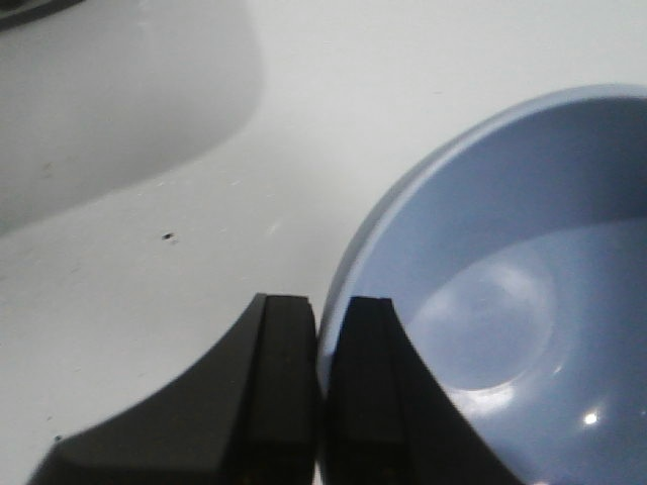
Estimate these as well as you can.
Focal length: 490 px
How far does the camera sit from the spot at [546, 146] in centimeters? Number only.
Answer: 13.2
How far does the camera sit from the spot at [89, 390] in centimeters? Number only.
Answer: 25.4
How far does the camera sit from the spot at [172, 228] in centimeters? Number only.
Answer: 26.3
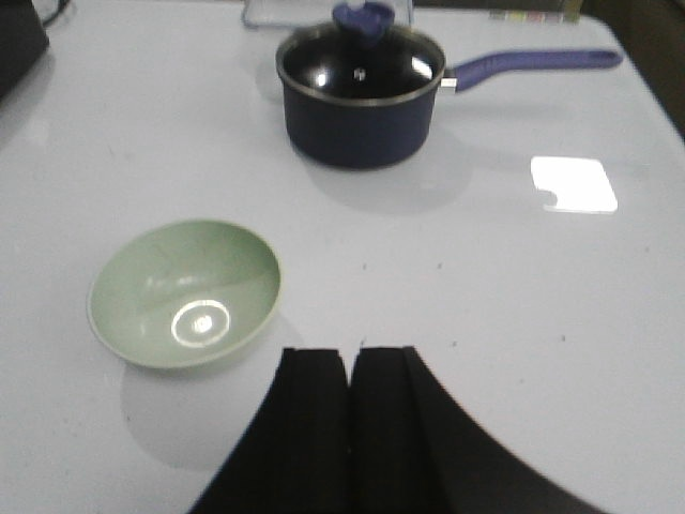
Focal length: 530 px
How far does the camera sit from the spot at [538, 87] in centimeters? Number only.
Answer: 69.2
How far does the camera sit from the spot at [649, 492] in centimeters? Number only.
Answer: 34.7
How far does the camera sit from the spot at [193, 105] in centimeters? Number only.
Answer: 64.0
